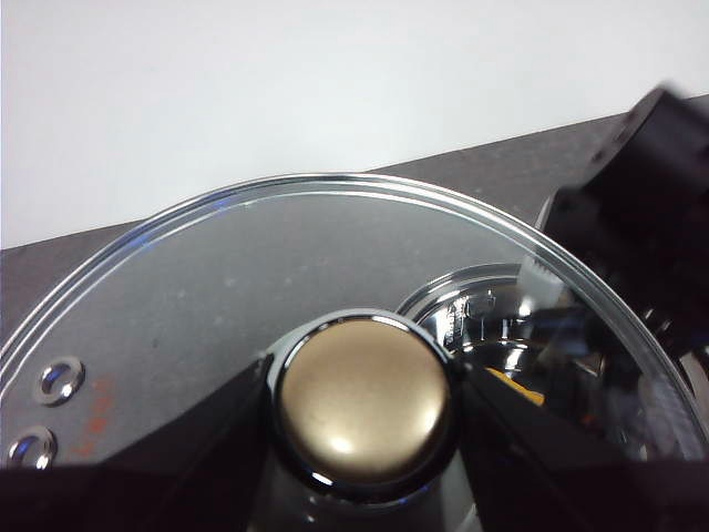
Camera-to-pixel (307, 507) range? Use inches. 4.4 inches.
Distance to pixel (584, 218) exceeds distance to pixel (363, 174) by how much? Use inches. 2.0 inches.
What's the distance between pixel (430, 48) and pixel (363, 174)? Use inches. 26.0 inches.
